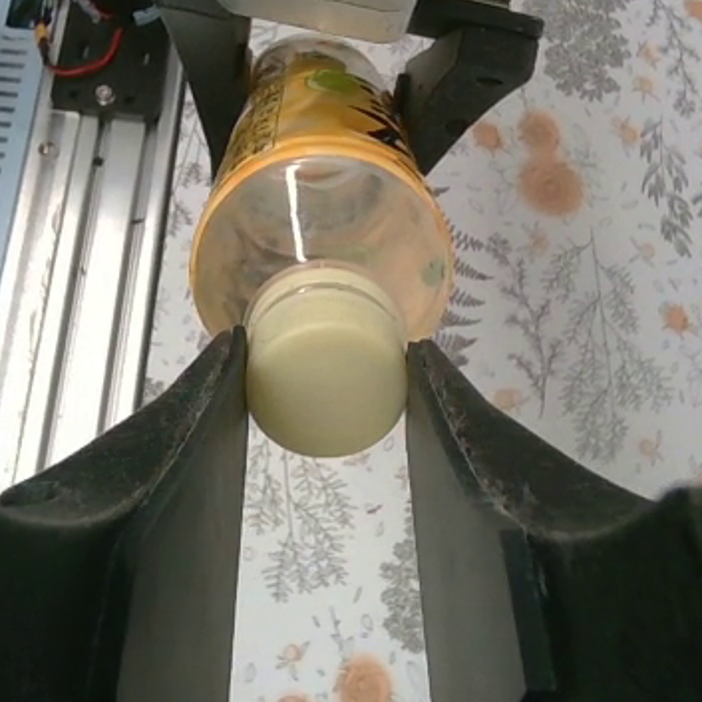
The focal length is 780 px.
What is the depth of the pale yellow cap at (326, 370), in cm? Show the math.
Actual span: about 3.5 cm
Edges: (324, 266), (328, 455)
Span in pixels = sqrt((328 - 324)^2 + (455 - 266)^2) = 189 px
Distance from the camera = focal length * actual span / span in pixels = 780 * 3.5 / 189 = 14.4 cm
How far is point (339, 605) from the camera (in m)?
0.43
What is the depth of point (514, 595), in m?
0.06
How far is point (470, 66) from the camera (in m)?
0.21
